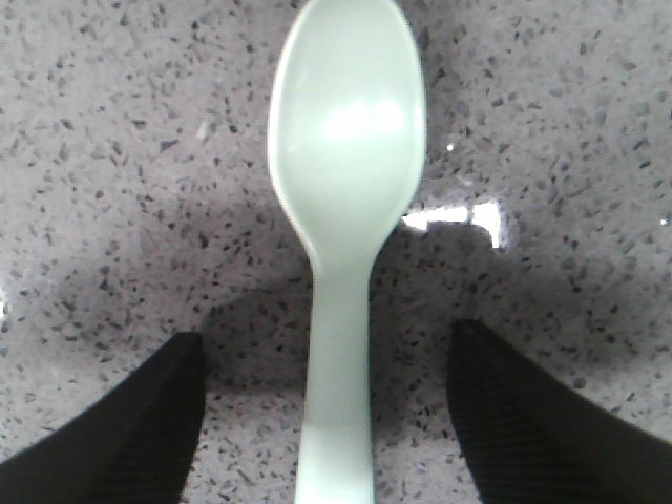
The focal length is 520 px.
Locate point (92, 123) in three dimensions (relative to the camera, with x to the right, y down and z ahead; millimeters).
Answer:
(-54, -25, 123)

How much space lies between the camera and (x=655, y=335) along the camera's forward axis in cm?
12.5

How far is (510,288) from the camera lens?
125 millimetres

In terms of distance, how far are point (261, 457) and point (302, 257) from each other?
0.055 meters

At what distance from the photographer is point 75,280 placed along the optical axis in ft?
0.431

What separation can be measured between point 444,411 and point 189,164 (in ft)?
0.287

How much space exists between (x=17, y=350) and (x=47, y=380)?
0.011 m

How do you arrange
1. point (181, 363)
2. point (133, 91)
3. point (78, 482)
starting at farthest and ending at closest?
point (133, 91) → point (181, 363) → point (78, 482)

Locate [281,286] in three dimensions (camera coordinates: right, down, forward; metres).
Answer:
(-0.010, 0.014, 0.127)

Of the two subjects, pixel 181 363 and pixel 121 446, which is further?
pixel 181 363

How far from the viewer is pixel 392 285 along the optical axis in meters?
0.126

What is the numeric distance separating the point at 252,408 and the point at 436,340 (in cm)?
5.0

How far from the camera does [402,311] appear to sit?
0.418 feet

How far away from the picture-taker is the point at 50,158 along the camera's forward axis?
0.412 feet

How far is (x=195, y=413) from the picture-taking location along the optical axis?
0.110 meters

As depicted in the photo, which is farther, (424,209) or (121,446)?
(424,209)

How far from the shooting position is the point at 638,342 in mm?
125

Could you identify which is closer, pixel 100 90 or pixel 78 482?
pixel 78 482

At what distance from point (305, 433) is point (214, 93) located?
0.083 metres

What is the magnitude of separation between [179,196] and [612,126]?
10.0 cm

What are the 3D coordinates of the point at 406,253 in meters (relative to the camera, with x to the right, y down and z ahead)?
(0.020, 0.006, 0.124)

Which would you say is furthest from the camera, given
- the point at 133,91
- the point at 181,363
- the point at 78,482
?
the point at 133,91

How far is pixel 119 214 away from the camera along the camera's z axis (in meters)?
0.127
